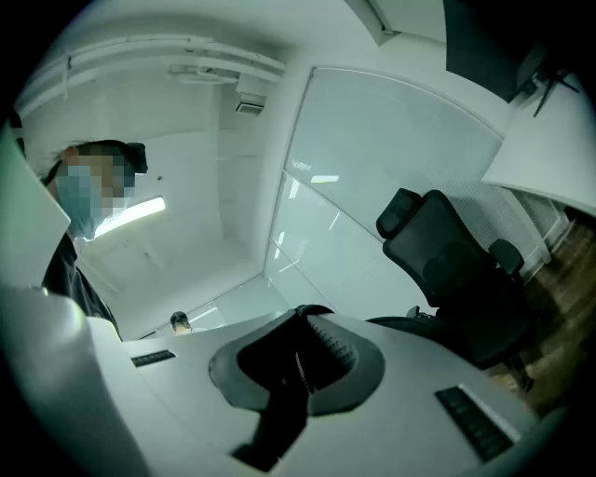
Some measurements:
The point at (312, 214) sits one hundred fifty-six centimetres from the camera.
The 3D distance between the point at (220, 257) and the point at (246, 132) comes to two hundred seventy-seven centimetres.
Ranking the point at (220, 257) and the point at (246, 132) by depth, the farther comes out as the point at (220, 257).
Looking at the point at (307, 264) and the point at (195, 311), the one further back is the point at (195, 311).
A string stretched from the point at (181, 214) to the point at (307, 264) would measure two hundred fifty-five centimetres.
